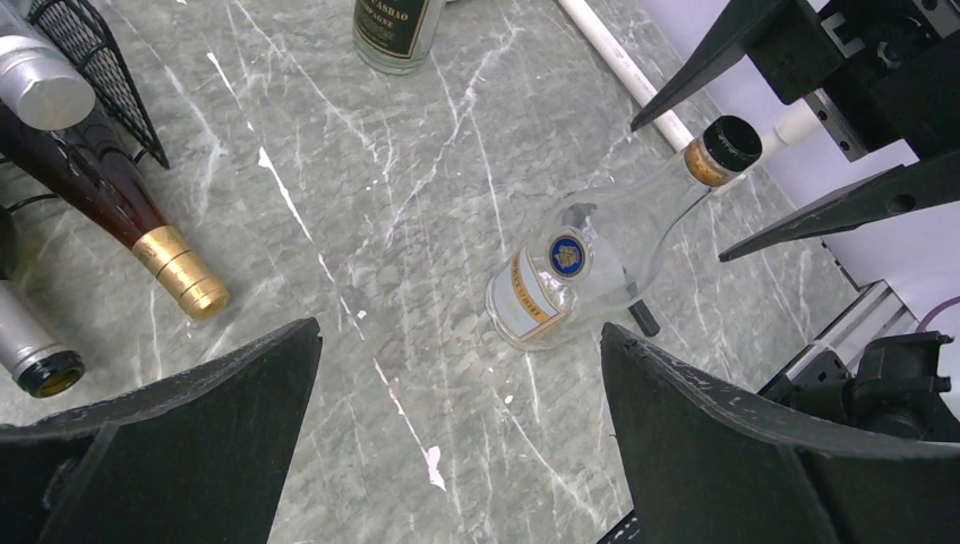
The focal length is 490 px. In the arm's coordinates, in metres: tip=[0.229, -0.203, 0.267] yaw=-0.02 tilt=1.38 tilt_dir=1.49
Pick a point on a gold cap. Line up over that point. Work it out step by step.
Gold cap: pixel (161, 249)
Where the gripper would land: (353, 447)
Error right in the image ≈ -0.146 m
Error up in the image ≈ 0.106 m
Image right, in the arm's axes = (cos(yaw), sin(yaw)) = (cos(-0.02), sin(-0.02)) = (1.000, -0.020)
Image up, in the arm's axes = (-sin(yaw), cos(yaw)) = (0.020, 1.000)
Move = error right × image right + error up × image up = -0.146 × (1.000, -0.020) + 0.106 × (0.020, 1.000) = (-0.144, 0.109) m
Goal = tip + move = (0.229, -0.203) + (-0.144, 0.109) = (0.085, -0.094) m
Length of the move = √((-0.144)² + 0.109²) = 0.181 m
Lined up before moving (within 0.02 m)? 0.181 ≥ 0.02, so no
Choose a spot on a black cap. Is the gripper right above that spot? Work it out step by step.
Black cap: pixel (731, 138)
Where the gripper would land: (353, 447)
Error right in the image ≈ 0.133 m
Error up in the image ≈ 0.116 m
Image right, in the arm's axes = (cos(yaw), sin(yaw)) = (cos(-0.02), sin(-0.02)) = (1.000, -0.020)
Image up, in the arm's axes = (-sin(yaw), cos(yaw)) = (0.020, 1.000)
Move = error right × image right + error up × image up = 0.133 × (1.000, -0.020) + 0.116 × (0.020, 1.000) = (0.135, 0.113) m
Goal = tip + move = (0.229, -0.203) + (0.135, 0.113) = (0.364, -0.090) m
Length of the move = √(0.135² + 0.113²) = 0.176 m
Lined up (within 0.02 m)? 0.176 ≥ 0.02, so no
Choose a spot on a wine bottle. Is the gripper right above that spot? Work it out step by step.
Wine bottle: pixel (577, 274)
Where the gripper would land: (353, 447)
Error right in the image ≈ 0.113 m
Error up in the image ≈ 0.094 m
Image right, in the arm's axes = (cos(yaw), sin(yaw)) = (cos(-0.02), sin(-0.02)) = (1.000, -0.020)
Image up, in the arm's axes = (-sin(yaw), cos(yaw)) = (0.020, 1.000)
Move = error right × image right + error up × image up = 0.113 × (1.000, -0.020) + 0.094 × (0.020, 1.000) = (0.115, 0.092) m
Goal = tip + move = (0.229, -0.203) + (0.115, 0.092) = (0.344, -0.111) m
Length of the move = √(0.115² + 0.092²) = 0.147 m
Lined up (within 0.02 m)? 0.147 ≥ 0.02, so no
